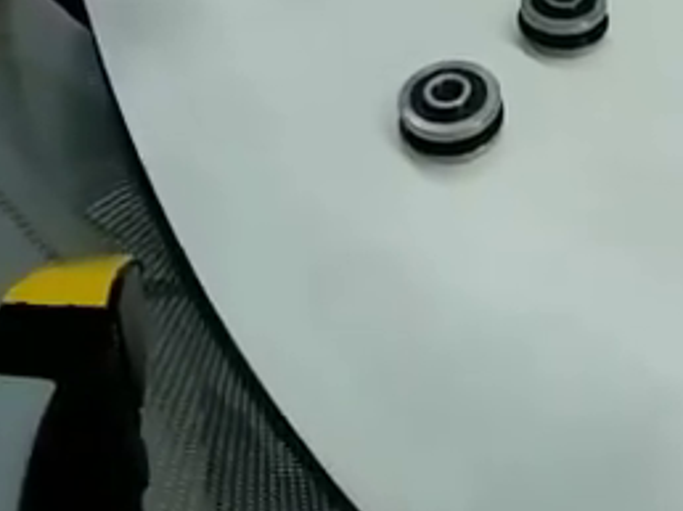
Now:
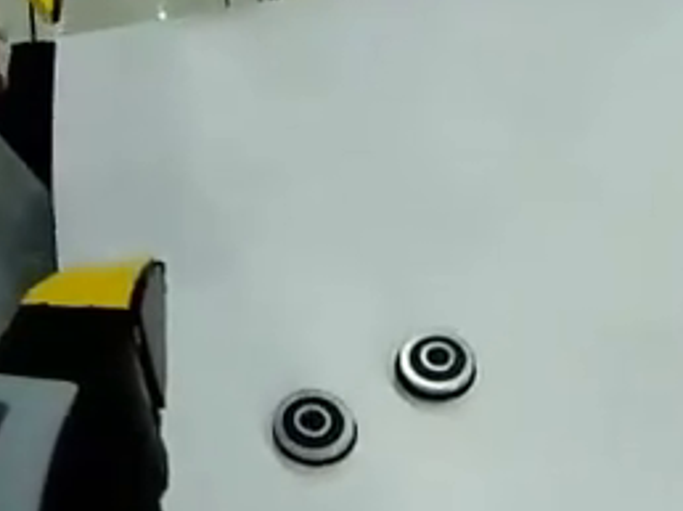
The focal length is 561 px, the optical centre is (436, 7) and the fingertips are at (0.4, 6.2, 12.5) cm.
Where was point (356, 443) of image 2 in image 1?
[501, 116]
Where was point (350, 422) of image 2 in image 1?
[494, 89]
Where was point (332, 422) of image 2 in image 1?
[471, 90]
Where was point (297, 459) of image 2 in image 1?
[438, 147]
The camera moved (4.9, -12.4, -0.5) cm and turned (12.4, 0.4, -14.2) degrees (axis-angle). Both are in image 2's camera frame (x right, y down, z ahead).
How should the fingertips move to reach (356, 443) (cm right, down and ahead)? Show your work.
Same point in image 1: (501, 116)
Lens distortion: too large to triangulate
Estimated depth ~ 22.4 cm
Right of the camera ~ -4.2 cm
Down from the camera ~ 22.6 cm
Offset = (right, down, depth) - fingertips = (-4.2, 22.6, 22.4) - (0.4, 6.2, 12.5) = (-4.6, 16.4, 9.9) cm
Between the fingers? no
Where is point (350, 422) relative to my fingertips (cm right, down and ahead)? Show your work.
Same point in image 1: (494, 89)
Lens distortion: too large to triangulate
Estimated depth ~ 22.3 cm
Right of the camera ~ -4.3 cm
Down from the camera ~ 20.8 cm
Offset = (right, down, depth) - fingertips = (-4.3, 20.8, 22.3) - (0.4, 6.2, 12.5) = (-4.7, 14.6, 9.8) cm
Between the fingers? no
